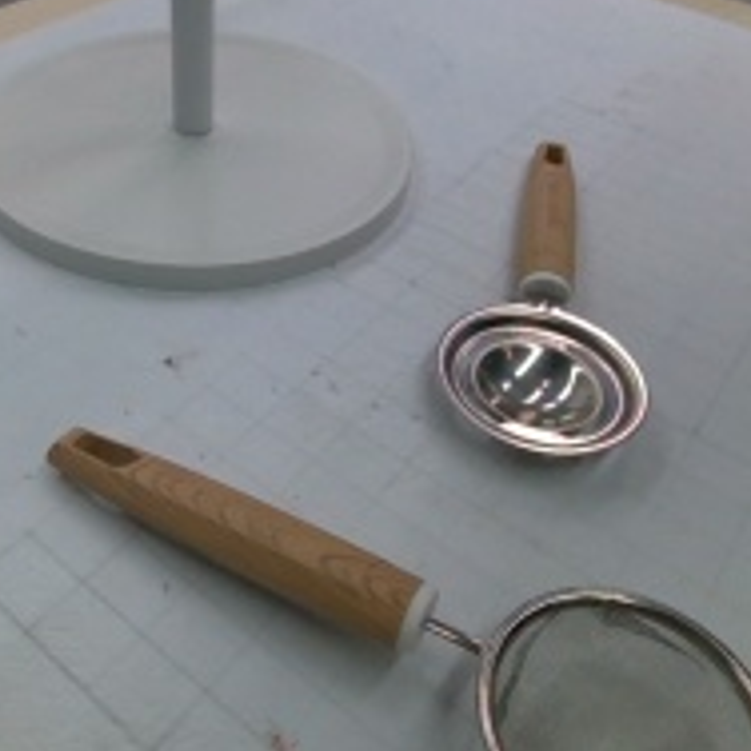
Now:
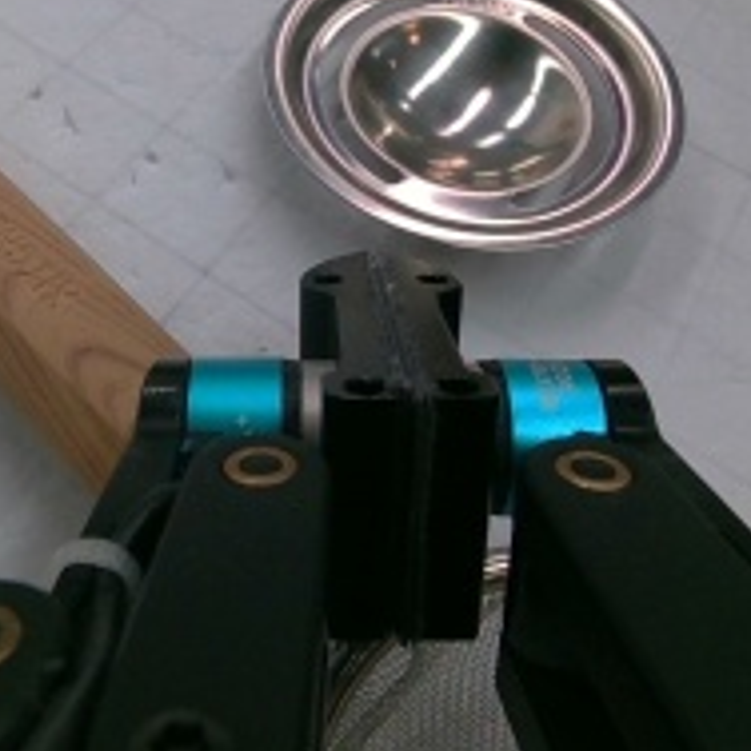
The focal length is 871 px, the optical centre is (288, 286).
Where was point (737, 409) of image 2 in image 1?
[686, 547]
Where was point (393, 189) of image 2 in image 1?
[503, 425]
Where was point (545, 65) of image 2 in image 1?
[576, 370]
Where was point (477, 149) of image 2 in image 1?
[542, 410]
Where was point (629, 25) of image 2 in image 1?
[621, 353]
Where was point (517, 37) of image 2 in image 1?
[561, 356]
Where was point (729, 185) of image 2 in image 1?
[680, 438]
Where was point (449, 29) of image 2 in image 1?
[525, 351]
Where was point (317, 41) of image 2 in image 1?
[458, 354]
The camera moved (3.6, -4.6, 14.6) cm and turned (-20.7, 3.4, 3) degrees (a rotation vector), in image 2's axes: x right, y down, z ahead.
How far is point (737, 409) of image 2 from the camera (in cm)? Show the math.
In image 1: (686, 547)
Lens distortion: small
Without the rotation = (686, 547) rotated by (20.7, -3.4, -3) degrees = (616, 204)
Disparity in y = 204 - 409 = -205 px
Pixels from centre = 204 - 286 = -82 px
Depth = (focal length · move down - pixels from centre · move ahead) / disparity = (871 · (-4.6) - (-82) · 14.6) / (-205) = (-4006.6 - (-1197.2)) / (-205) = -2809.4 / (-205) = 13.7 cm
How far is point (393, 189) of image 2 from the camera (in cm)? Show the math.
In image 1: (503, 425)
Lens distortion: small
Without the rotation = (503, 425) rotated by (20.7, -3.4, -3) degrees = (449, 97)
Disparity in y = 97 - 189 = -92 px
Pixels from centre = 97 - 286 = -189 px
Depth = (focal length · move down - pixels from centre · move ahead) / disparity = (871 · (-4.6) - (-189) · 14.6) / (-92) = (-4006.6 - (-2759.4)) / (-92) = -1247.2 / (-92) = 13.6 cm
